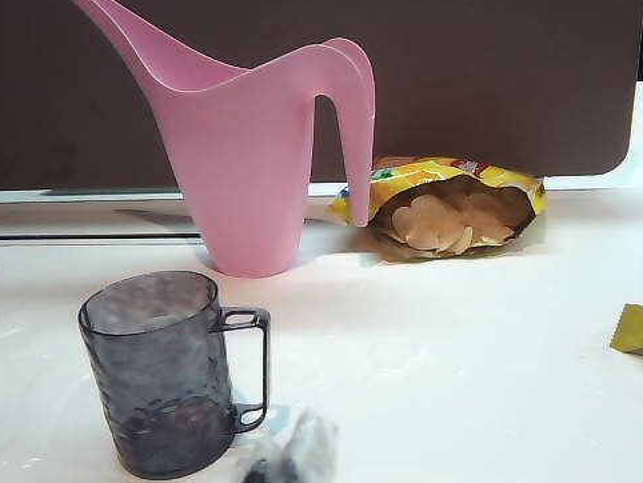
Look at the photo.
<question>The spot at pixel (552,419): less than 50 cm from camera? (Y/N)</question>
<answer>Y.</answer>
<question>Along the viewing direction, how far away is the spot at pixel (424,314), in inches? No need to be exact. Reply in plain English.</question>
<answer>Looking through the camera, the spot at pixel (424,314) is about 20 in away.</answer>
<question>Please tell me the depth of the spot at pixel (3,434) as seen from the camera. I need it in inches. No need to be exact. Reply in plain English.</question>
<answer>The spot at pixel (3,434) lies at roughly 16 in from the camera.</answer>
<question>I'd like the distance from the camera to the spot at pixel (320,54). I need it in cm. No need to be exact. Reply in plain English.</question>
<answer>The spot at pixel (320,54) has a depth from the camera of 48 cm.</answer>
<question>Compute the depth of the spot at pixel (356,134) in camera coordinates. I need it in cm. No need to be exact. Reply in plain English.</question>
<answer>In this image, the depth of the spot at pixel (356,134) is roughly 51 cm.</answer>
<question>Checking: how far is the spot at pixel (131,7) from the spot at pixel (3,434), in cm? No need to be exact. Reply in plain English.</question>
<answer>The spot at pixel (131,7) and the spot at pixel (3,434) are 52 cm apart.</answer>
